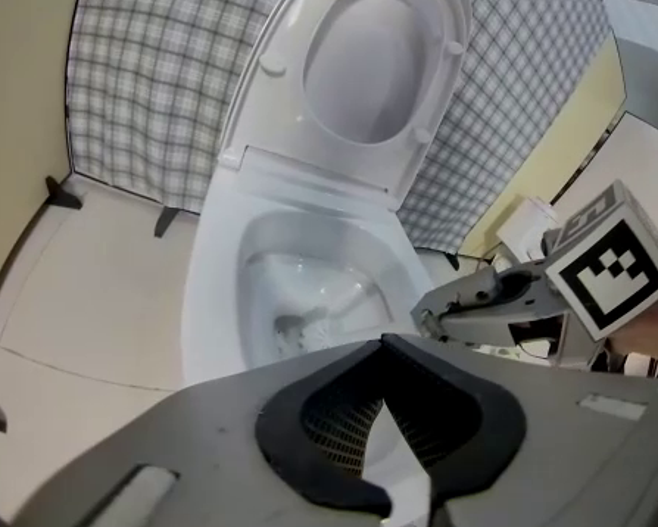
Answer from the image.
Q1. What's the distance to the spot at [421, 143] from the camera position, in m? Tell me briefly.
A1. Depth: 0.376 m.

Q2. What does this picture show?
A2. A gripper camera looks down at a white toilet with its lid and seat raised, with checked fabric panels behind it and a second gripper with a black-and-white marker on the right.

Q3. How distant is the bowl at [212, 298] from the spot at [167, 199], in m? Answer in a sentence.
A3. I'd say 0.679 m.

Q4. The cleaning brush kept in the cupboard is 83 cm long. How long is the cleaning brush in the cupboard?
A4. 83 cm

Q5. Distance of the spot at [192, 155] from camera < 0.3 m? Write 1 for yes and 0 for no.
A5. 0

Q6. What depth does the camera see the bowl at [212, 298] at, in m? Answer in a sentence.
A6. The bowl at [212, 298] sits about 0.208 m away.

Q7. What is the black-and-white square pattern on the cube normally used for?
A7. It is normally used as a marker that a camera can detect to track position.

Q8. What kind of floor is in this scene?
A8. The floor is a pale, smooth surface with thin seam lines.

